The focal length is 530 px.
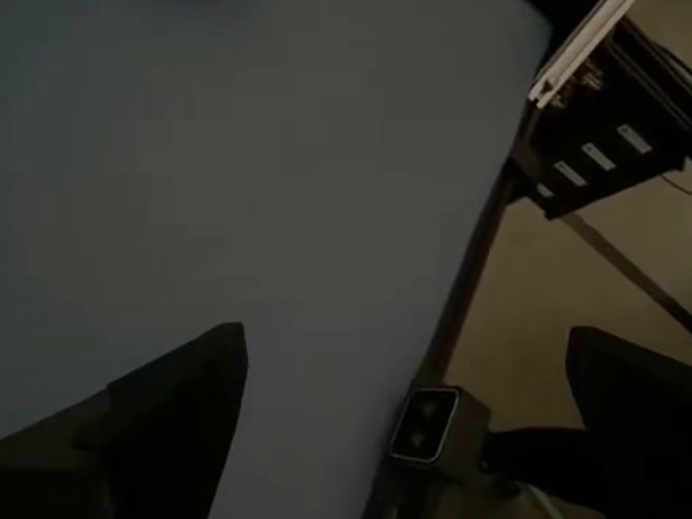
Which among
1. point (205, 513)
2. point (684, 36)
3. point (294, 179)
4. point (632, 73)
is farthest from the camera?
point (684, 36)

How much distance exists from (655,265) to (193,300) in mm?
2141

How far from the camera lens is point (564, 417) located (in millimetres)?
1588

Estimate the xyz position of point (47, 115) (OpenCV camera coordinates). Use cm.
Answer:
(-15.7, -7.6, 28.0)

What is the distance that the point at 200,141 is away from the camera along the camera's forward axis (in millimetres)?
313

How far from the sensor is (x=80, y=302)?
26.2 cm

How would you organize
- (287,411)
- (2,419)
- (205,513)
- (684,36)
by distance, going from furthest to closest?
(684,36)
(287,411)
(2,419)
(205,513)

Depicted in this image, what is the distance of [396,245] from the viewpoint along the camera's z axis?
35.4 cm

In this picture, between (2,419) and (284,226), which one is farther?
(284,226)

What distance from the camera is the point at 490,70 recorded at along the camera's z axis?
0.448 metres

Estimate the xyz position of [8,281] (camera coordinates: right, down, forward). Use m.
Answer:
(-0.159, 0.010, 0.251)

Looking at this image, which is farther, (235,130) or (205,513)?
(235,130)

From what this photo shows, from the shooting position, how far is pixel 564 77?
0.462m

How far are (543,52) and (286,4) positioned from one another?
0.258 metres

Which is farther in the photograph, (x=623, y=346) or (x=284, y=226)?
(x=284, y=226)

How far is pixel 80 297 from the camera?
0.262 metres

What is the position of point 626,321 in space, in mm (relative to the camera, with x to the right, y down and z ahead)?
(1000, 223, 1835)

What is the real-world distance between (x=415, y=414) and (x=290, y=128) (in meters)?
0.194

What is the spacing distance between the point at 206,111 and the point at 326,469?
0.725 feet

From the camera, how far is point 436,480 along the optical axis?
0.879ft

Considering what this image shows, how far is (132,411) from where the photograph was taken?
0.069 m

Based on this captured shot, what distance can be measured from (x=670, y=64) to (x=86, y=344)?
62.1cm

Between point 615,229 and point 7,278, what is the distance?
2.058 meters
